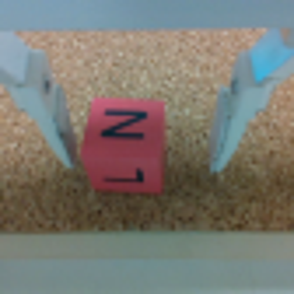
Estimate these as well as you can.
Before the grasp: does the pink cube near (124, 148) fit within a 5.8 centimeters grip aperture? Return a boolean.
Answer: true
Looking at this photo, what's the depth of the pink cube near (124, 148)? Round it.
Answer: 6 inches
